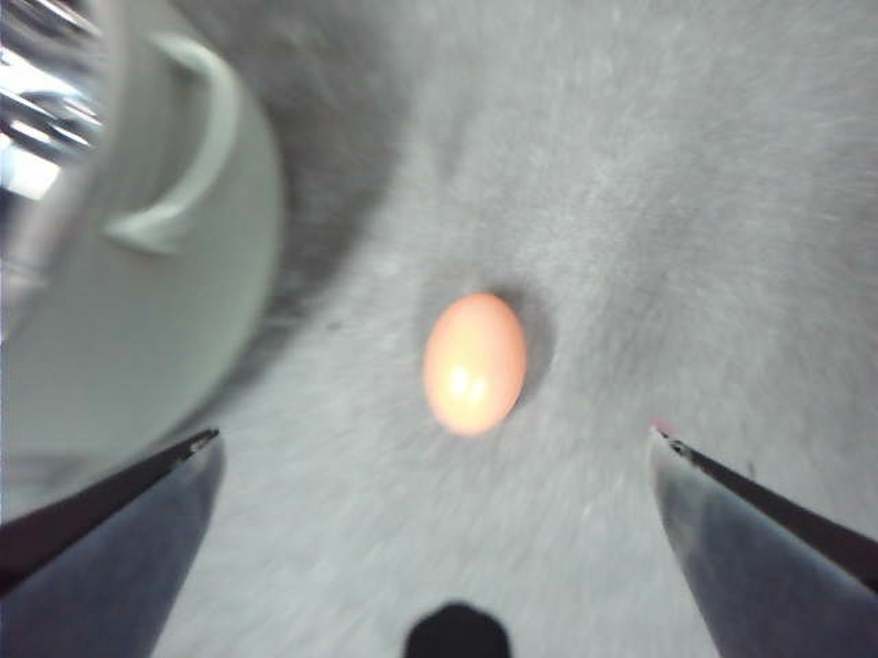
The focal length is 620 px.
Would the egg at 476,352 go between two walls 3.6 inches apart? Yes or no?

Yes.

